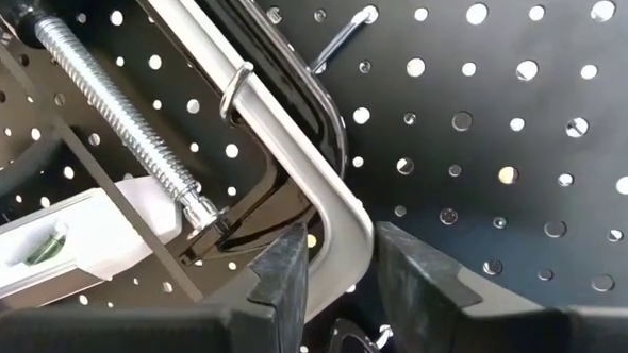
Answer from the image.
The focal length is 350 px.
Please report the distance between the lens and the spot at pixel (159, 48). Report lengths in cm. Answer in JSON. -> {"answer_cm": 14.6}
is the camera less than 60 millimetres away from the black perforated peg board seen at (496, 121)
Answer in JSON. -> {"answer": false}
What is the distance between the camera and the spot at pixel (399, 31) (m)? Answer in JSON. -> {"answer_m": 0.123}
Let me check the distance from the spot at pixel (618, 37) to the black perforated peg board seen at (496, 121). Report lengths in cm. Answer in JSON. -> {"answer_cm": 4.1}
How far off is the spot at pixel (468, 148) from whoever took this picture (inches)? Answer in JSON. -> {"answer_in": 4.9}
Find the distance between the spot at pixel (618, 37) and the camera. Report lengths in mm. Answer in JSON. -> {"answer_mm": 108}
